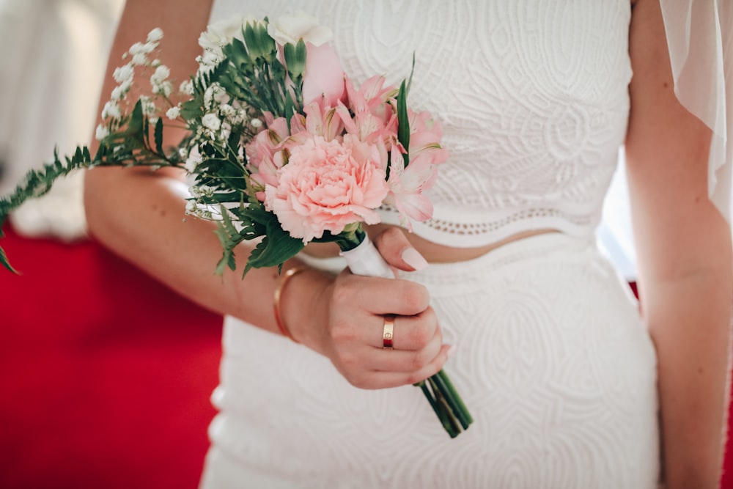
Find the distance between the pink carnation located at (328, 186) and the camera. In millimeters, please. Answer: 409
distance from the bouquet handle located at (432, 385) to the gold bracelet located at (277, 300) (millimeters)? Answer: 138
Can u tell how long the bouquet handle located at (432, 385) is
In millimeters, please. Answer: 164
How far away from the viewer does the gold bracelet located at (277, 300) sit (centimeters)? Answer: 57.0
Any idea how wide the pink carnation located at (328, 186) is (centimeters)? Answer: 7.0
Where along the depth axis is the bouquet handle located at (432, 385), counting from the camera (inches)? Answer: 22.0
